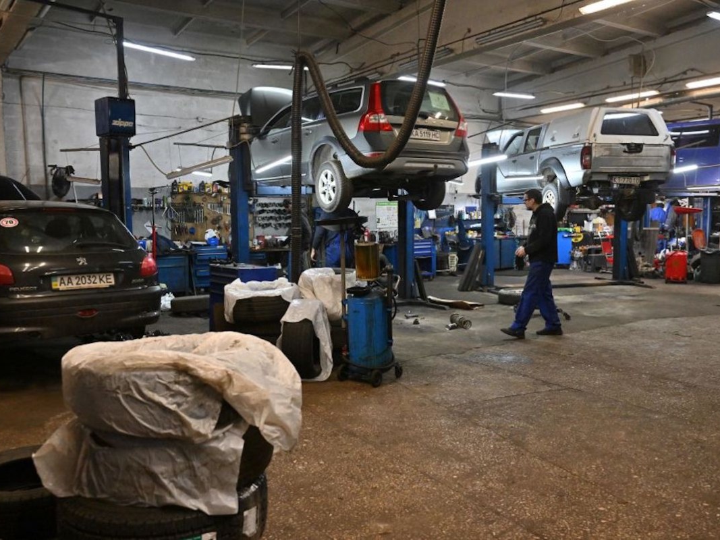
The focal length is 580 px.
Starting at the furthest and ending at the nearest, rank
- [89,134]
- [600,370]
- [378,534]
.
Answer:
1. [89,134]
2. [600,370]
3. [378,534]

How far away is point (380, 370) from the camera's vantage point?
4.63 metres

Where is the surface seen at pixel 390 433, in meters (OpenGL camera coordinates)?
(0.19, -1.00, -3.57)

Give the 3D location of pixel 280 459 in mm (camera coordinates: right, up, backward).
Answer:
(-434, -1033, -3179)

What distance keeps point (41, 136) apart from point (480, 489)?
1170 centimetres

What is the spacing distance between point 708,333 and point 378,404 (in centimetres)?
460

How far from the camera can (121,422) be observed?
1573 mm

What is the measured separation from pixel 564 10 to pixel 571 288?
16.8 feet

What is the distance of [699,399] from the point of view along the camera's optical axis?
416 cm

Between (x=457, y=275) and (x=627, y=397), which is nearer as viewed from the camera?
(x=627, y=397)

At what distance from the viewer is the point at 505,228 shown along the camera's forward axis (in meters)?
16.3

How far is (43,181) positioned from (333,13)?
690 centimetres

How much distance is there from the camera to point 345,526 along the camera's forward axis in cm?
249

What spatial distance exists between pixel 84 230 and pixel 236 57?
10334 mm

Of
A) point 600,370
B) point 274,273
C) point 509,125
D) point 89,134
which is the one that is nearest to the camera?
point 600,370

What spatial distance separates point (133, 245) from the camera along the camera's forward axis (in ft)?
16.5

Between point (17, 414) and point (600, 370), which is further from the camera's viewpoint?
point (600, 370)

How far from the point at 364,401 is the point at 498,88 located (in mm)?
17042

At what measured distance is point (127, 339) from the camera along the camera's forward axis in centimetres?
584

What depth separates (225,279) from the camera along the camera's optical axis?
247 inches

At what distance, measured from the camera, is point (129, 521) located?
1.54m

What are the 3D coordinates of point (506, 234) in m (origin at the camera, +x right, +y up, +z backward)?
(4.05, 0.98, -16.05)

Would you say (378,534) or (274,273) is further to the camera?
(274,273)
